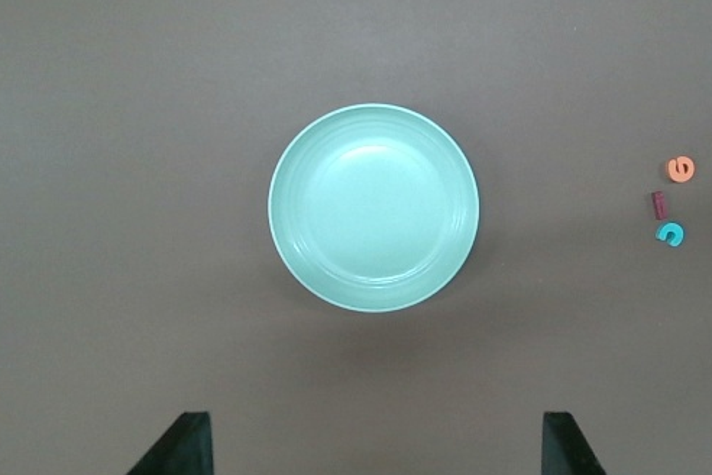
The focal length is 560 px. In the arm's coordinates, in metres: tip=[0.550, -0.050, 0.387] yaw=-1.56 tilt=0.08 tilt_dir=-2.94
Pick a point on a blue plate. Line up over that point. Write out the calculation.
Blue plate: pixel (372, 197)
Going straight down, the gripper lands at: (397, 210)
Offset right in the picture ~ -0.024 m
Offset up in the picture ~ 0.013 m
Picture right, in the arm's axes = (cos(yaw), sin(yaw)) = (cos(-1.56), sin(-1.56)) = (0.011, -1.000)
Picture up, in the arm's axes = (-sin(yaw), cos(yaw)) = (1.000, 0.011)
Move = offset right * picture right + offset up * picture up = -0.024 * (0.011, -1.000) + 0.013 * (1.000, 0.011) = (0.013, 0.024) m
Target = tip + move = (0.550, -0.050) + (0.013, 0.024) = (0.563, -0.026) m
Length of the move = sqrt(0.013**2 + 0.024**2) = 0.027 m
Already lined up (within 0.02 m)? 0.027 >= 0.02, so no
